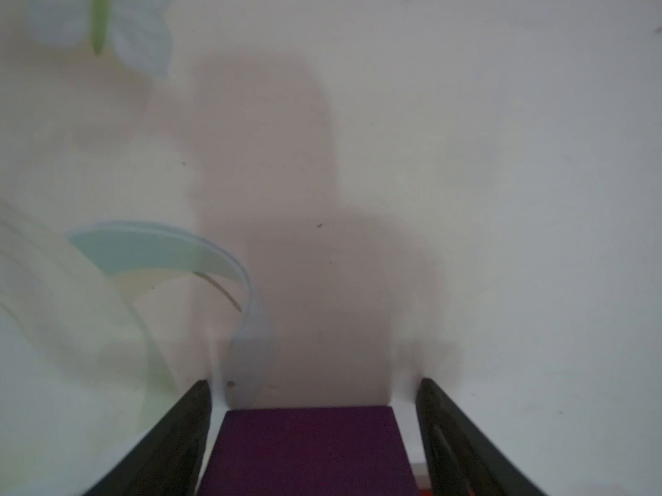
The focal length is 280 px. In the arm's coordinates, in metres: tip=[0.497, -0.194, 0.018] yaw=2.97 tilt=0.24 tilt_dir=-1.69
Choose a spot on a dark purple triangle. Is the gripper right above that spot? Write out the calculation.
Dark purple triangle: pixel (306, 451)
Spot straight below the gripper: (317, 386)
Error right in the image: about -0.003 m
Error up in the image: about -0.005 m
Image right, in the arm's axes = (cos(yaw), sin(yaw)) = (cos(2.97), sin(2.97)) = (-0.985, 0.171)
Image up, in the arm's axes = (-sin(yaw), cos(yaw)) = (-0.171, -0.985)
Move = error right * image right + error up * image up = -0.003 * (-0.985, 0.171) + (-0.005) * (-0.171, -0.985) = (0.004, 0.004) m
New position = tip + move = (0.497, -0.194) + (0.004, 0.004) = (0.501, -0.190) m
Distance to move = sqrt(0.004^2 + 0.004^2) = 0.006 m
Lined up (within 0.02 m)? 0.006 < 0.02, so yes
